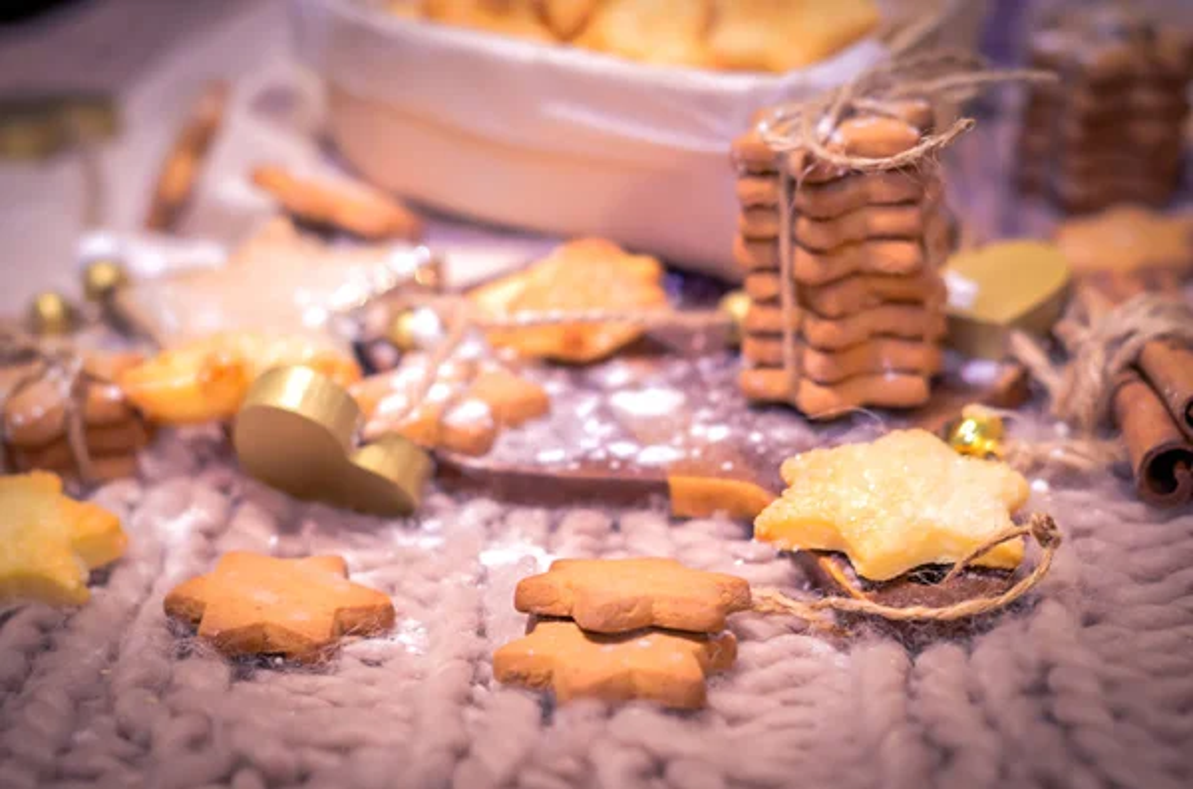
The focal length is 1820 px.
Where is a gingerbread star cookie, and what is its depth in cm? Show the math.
Pixel: (895, 505)
Opposite edges: (770, 505), (1021, 505)
Size in pixels = 1021 − 770 = 251 px
Real size ≈ 5.8 cm
Depth = focal length × real size / size in pixels = 1820 × 5.8 / 251 = 42.1 cm
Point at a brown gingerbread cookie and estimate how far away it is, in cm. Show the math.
Pixel: (633, 595)
Opposite edges: (517, 591), (748, 599)
Size in pixels = √((748 − 517)² + (599 − 591)²) = 231 px
Real size ≈ 5.1 cm
Depth = focal length × real size / size in pixels = 1820 × 5.1 / 231 = 40.2 cm
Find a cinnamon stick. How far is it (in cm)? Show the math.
Pixel: (185, 159)
Opposite edges: (154, 229), (221, 82)
Size in pixels = √((221 − 154)² + (229 − 82)²) = 162 px
Real size ≈ 5.9 cm
Depth = focal length × real size / size in pixels = 1820 × 5.9 / 162 = 66.3 cm
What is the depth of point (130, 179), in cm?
72.1
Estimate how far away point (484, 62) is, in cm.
56.8
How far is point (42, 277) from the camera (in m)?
0.652
